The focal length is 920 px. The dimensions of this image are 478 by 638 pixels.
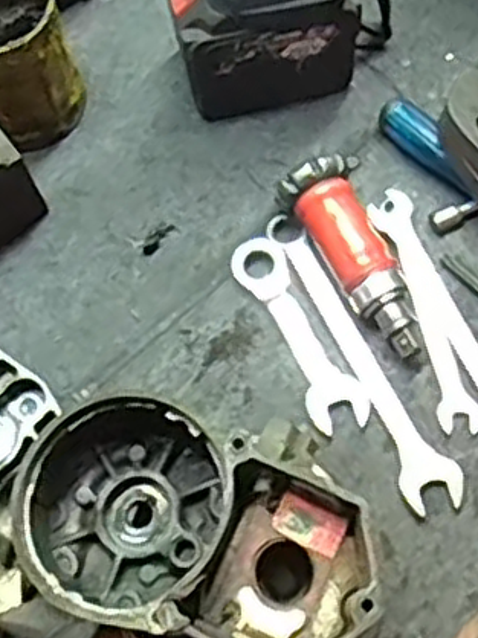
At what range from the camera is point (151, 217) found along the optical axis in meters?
0.605

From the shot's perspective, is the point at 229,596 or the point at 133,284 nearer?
the point at 229,596

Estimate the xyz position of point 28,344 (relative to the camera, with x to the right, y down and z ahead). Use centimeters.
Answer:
(-13.0, 1.4, 58.4)

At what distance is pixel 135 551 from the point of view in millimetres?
411

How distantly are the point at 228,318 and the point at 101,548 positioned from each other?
0.200 meters

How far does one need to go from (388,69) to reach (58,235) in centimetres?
26.0

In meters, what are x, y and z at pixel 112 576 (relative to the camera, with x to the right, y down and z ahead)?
(-0.053, 0.107, 0.409)

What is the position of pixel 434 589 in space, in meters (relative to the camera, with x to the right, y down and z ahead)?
(0.108, 0.148, 0.524)

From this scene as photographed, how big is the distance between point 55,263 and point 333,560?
0.328 meters

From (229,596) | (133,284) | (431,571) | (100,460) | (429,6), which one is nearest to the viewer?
(229,596)

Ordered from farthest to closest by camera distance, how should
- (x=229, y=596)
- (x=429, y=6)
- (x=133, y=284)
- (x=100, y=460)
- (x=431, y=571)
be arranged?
(x=429, y=6) → (x=133, y=284) → (x=431, y=571) → (x=100, y=460) → (x=229, y=596)

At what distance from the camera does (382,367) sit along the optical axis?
56.1 centimetres

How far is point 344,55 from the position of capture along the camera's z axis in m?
0.598

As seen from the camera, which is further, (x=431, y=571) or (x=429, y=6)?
(x=429, y=6)

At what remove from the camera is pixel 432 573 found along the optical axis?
52.6 cm

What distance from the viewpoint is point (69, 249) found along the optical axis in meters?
0.604

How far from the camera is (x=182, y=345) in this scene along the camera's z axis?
0.579m

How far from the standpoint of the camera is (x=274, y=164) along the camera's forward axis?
61.6 centimetres

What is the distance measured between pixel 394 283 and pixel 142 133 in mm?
208

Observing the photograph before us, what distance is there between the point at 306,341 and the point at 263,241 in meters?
0.070

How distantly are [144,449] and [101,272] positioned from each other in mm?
200

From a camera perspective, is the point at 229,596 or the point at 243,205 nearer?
the point at 229,596

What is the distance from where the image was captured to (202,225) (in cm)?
60.2
